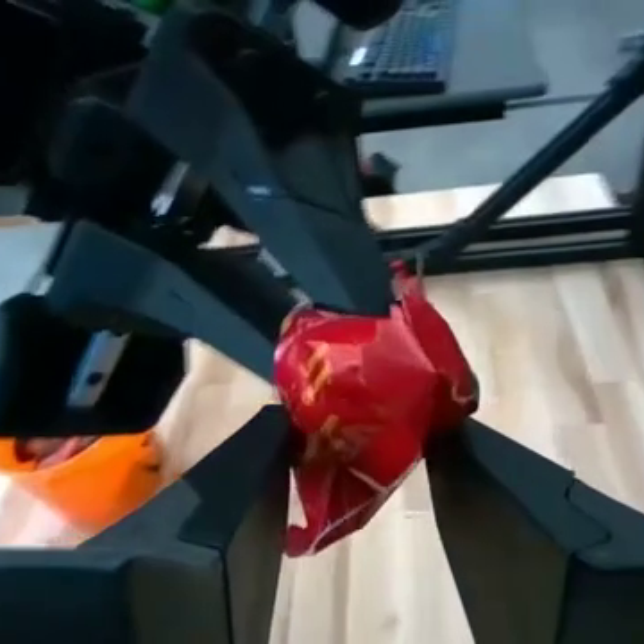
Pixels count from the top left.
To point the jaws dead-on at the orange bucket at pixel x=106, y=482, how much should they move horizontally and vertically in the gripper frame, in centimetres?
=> Move 17.9 centimetres to the left and 23.0 centimetres down.
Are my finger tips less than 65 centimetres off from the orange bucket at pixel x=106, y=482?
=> Yes
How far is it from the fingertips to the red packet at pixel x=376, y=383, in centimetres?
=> 2.0 centimetres, roughly.
